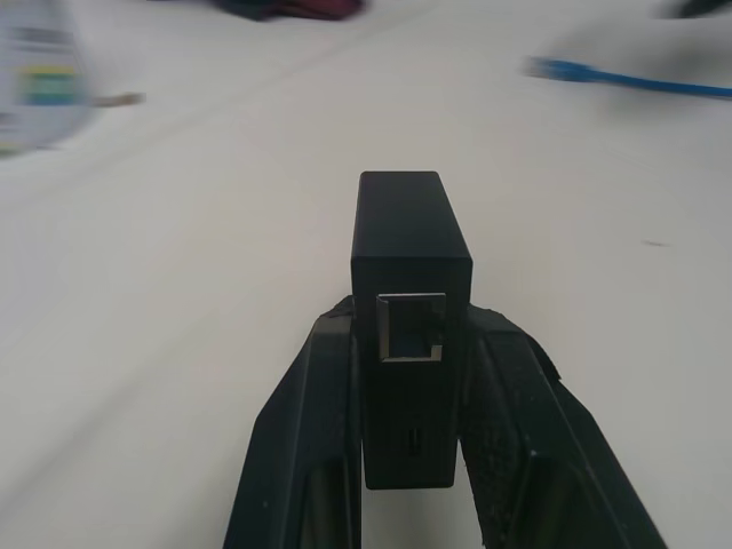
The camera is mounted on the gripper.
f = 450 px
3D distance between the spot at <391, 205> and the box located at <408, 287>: 2.5 cm
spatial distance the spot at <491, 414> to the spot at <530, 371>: 0.9 cm
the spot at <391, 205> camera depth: 9.3 cm
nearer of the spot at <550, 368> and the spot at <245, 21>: the spot at <550, 368>
